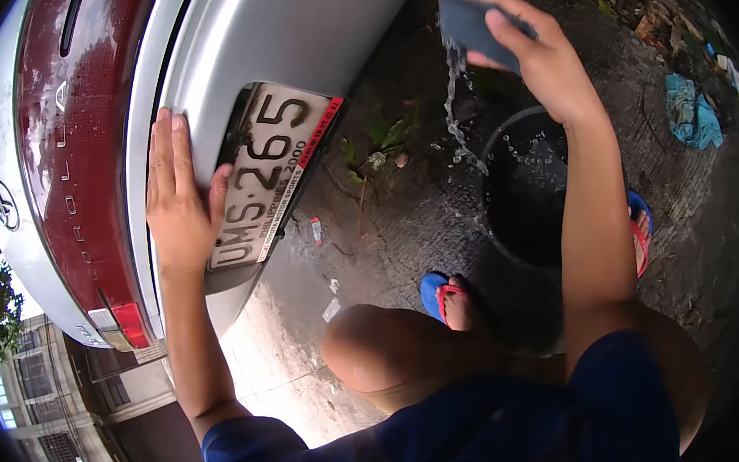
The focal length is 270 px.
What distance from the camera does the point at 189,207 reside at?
0.23m

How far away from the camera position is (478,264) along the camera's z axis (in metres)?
0.68

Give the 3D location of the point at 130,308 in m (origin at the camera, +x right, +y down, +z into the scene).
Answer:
(-0.510, 0.170, 0.386)

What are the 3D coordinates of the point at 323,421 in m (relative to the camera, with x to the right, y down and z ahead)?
(-0.257, 1.094, 1.238)

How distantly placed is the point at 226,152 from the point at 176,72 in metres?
0.14

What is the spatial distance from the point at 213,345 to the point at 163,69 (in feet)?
1.11

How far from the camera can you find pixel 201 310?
274 mm

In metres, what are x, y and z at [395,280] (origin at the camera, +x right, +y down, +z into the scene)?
(0.083, 0.159, 0.847)

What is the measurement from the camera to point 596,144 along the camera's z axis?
0.16 meters

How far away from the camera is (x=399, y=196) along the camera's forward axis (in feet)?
2.63

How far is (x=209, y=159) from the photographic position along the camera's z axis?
0.24 m

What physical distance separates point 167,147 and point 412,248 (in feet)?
2.27

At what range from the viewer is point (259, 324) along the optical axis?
156.9cm

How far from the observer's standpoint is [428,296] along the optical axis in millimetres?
746

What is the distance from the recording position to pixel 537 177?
18.19 inches

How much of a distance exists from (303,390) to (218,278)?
46.08 inches

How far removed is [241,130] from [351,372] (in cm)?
37.8

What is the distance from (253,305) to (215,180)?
5.052 ft
